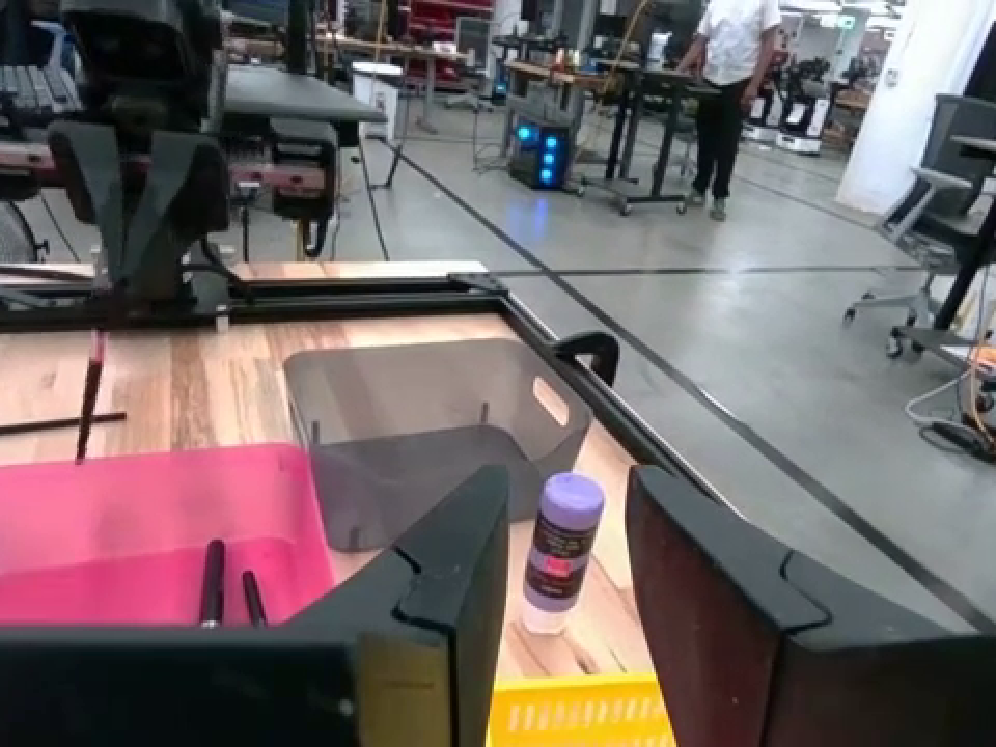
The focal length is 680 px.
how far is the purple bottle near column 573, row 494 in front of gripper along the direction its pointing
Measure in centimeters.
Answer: 21.9
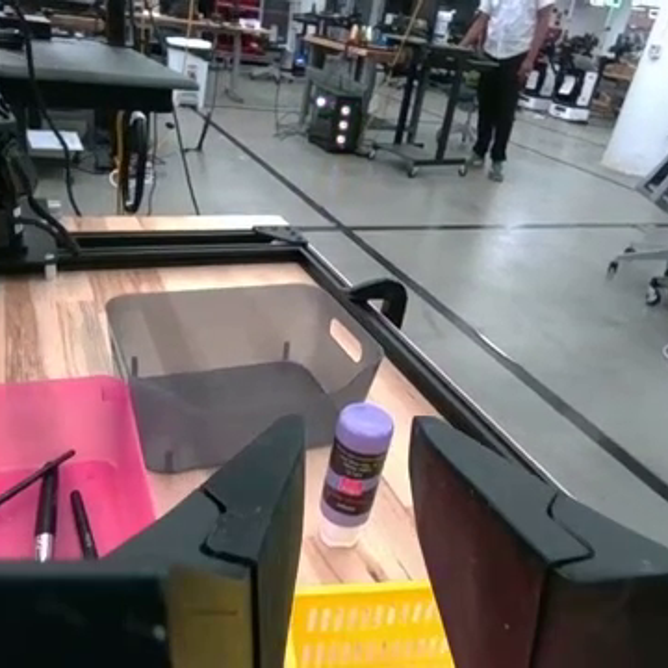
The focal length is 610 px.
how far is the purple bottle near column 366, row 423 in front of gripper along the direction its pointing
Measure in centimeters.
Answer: 22.1
